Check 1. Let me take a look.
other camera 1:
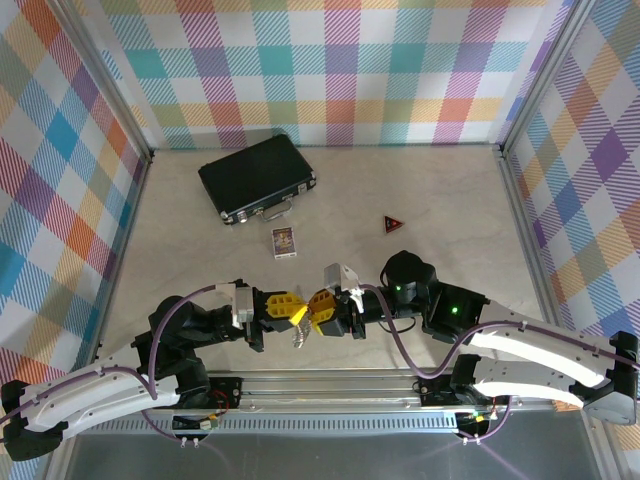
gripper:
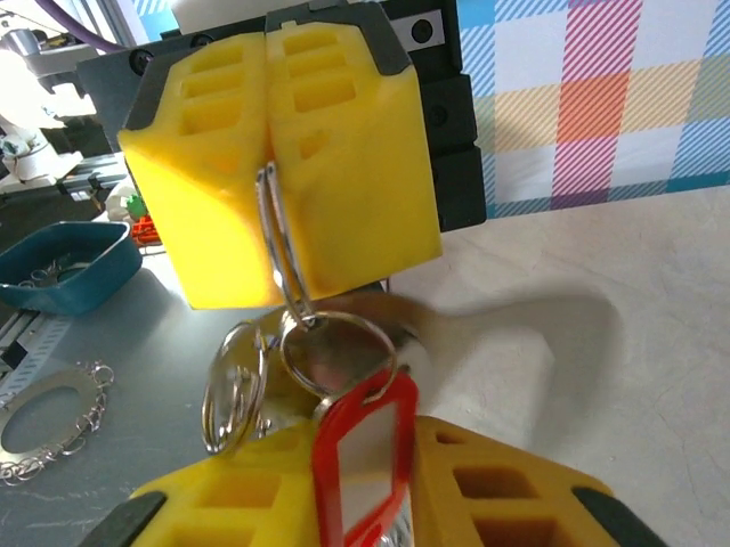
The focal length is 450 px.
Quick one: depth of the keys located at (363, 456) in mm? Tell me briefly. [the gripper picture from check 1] Depth: 79 mm.
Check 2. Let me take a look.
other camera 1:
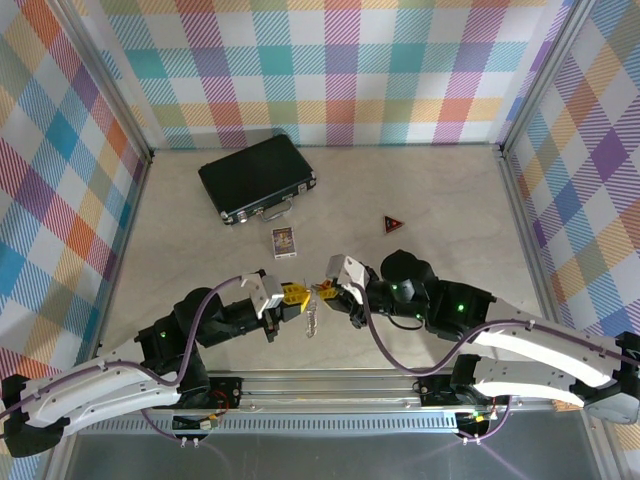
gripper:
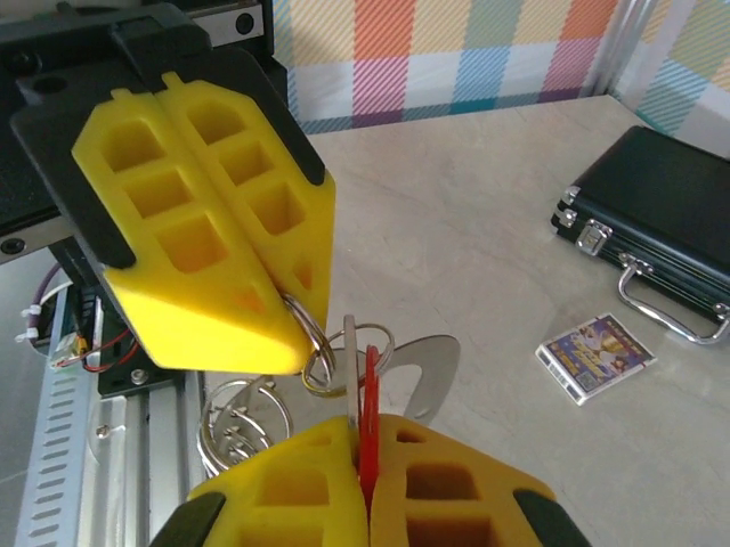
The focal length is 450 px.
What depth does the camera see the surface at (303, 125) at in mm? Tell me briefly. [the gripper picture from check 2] Around 707 mm.
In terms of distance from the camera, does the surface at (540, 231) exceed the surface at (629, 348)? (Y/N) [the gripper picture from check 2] Y
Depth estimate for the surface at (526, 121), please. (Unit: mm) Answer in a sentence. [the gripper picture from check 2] It's roughly 701 mm from the lens.
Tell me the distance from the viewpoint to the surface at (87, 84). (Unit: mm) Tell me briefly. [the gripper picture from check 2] Roughly 93 mm from the viewpoint.
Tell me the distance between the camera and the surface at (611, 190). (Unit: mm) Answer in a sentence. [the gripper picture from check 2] It's about 488 mm away.
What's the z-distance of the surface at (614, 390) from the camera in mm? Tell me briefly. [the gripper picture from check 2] Depth: 400 mm.
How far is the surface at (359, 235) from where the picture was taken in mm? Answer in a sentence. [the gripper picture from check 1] The surface at (359, 235) sits about 62 mm away.
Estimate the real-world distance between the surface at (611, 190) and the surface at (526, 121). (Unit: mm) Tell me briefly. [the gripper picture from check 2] About 261 mm, straight-line.
